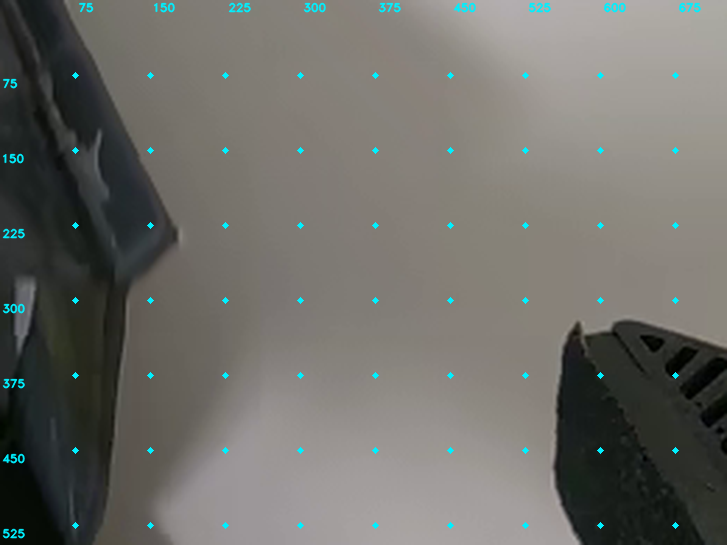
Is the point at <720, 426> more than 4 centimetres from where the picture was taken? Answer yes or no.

yes

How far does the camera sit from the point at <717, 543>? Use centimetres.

8.2 centimetres

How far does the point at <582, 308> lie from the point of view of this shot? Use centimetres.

16.5 centimetres

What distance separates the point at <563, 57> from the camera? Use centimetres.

17.7 centimetres

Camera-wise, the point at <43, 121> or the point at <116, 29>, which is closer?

the point at <43, 121>

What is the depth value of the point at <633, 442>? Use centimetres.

9.8 centimetres

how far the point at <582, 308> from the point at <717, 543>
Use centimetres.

8.4 centimetres

